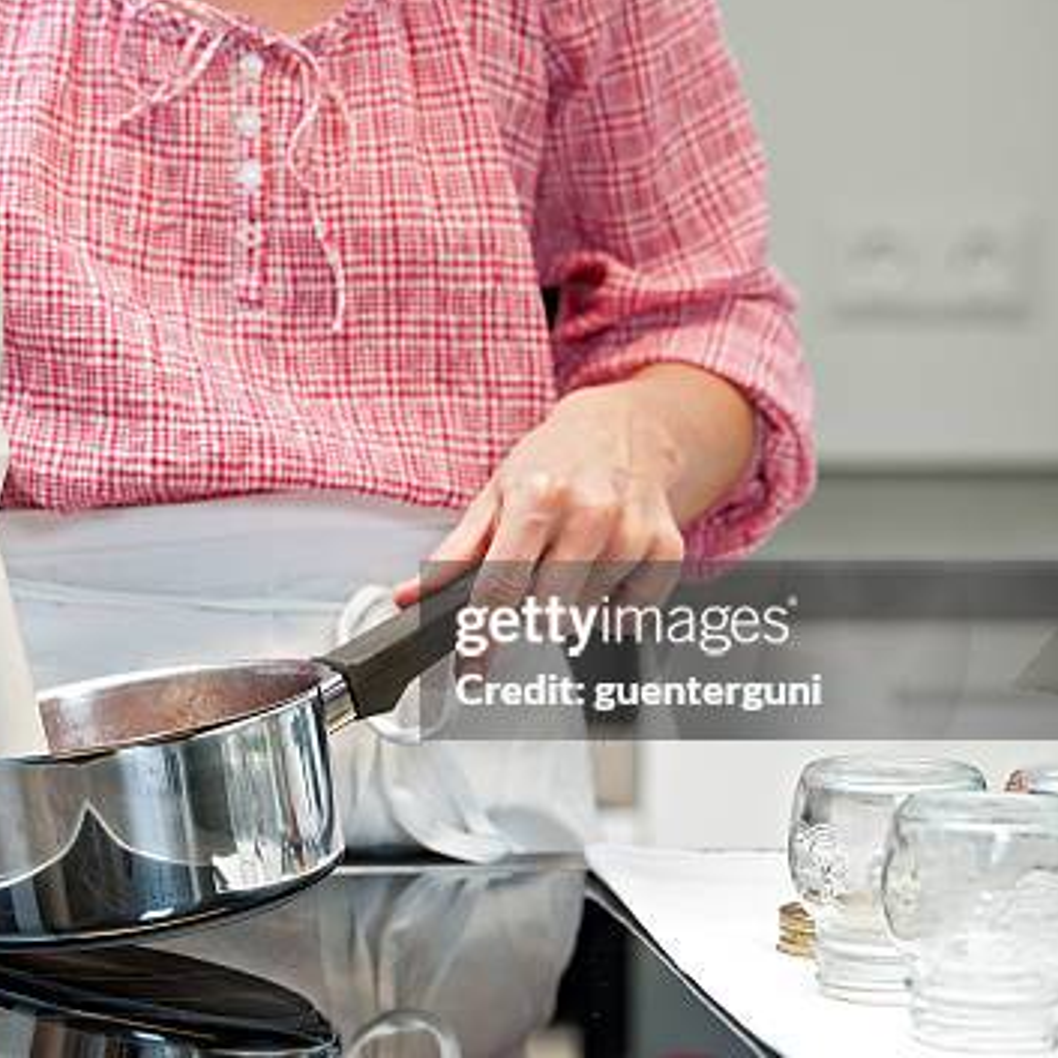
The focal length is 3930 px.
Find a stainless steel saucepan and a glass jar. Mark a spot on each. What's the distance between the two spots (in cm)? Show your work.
Stainless steel saucepan: pixel (157, 792), depth ≈ 140.5 cm
Glass jar: pixel (858, 861), depth ≈ 141.5 cm
Difference across the image ≈ 25.3 cm
Depth difference = 141.5 − 140.5 = 1.0 cm
Total distance = √(difference across the image² + depth difference²) = √(25.3² + 1.0²) = 25.3 cm
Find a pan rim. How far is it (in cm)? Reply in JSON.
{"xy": [121, 744], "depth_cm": 140.0}
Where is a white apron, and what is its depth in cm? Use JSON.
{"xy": [154, 627], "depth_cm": 184.4}
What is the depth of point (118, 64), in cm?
188.1
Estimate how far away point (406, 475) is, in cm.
184.8
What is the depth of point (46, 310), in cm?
182.3
